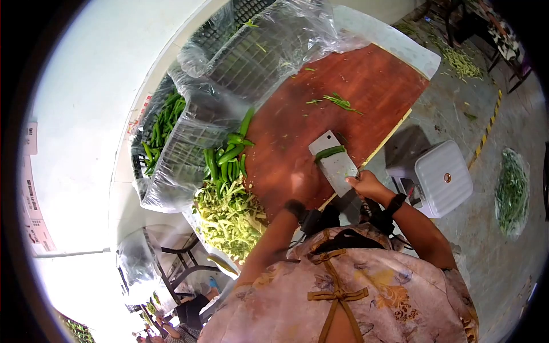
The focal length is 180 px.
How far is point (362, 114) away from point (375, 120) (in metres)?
0.044

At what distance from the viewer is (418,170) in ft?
2.067

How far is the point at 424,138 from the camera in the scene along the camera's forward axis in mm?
1044

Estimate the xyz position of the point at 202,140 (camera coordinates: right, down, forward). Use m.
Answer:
(-0.294, -0.138, 0.525)

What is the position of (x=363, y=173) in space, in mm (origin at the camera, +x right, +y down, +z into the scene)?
(194, -21, 438)

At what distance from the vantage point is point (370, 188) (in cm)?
39.7

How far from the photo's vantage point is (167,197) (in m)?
0.509

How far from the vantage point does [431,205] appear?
594 mm

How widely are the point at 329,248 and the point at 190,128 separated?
0.493m

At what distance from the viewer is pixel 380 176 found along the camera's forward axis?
44.59 inches

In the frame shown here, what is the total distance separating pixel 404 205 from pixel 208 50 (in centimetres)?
85.8

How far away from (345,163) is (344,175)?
3.2 centimetres

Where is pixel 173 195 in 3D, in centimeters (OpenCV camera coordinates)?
(-45.4, 5.5, 57.6)

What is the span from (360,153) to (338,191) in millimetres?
135

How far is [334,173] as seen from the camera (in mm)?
494

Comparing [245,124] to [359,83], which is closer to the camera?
[359,83]

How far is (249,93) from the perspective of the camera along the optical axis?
524mm

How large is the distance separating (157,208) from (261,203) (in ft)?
1.306

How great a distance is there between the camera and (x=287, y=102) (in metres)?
0.570
